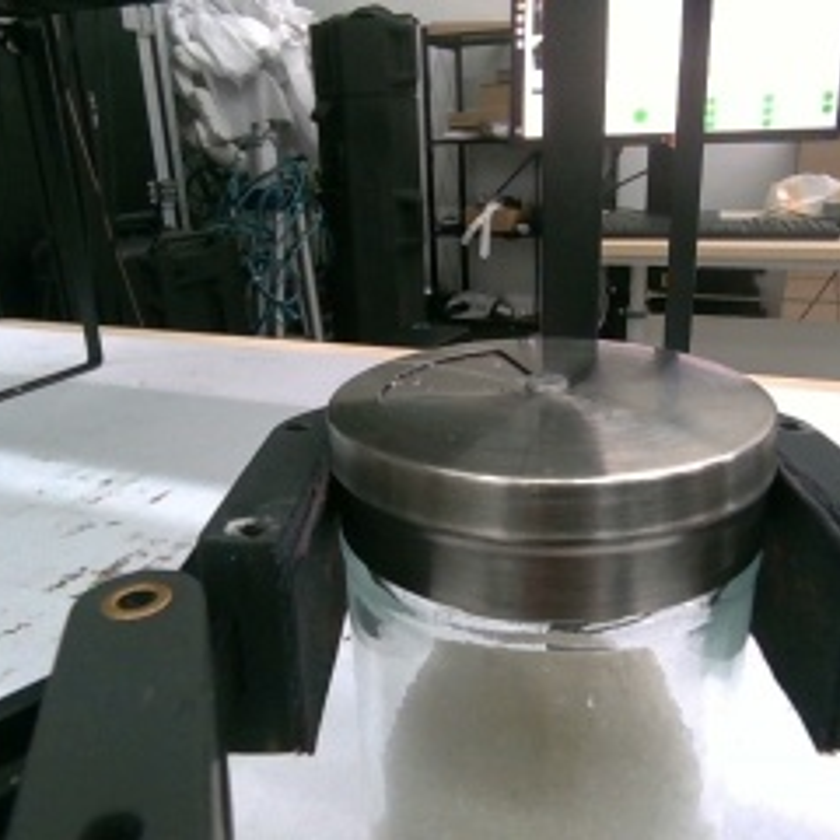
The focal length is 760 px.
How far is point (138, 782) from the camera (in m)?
0.047
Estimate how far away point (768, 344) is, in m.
1.542
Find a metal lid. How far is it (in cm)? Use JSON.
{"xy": [554, 491], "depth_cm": 7.0}
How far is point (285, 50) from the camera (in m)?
2.637
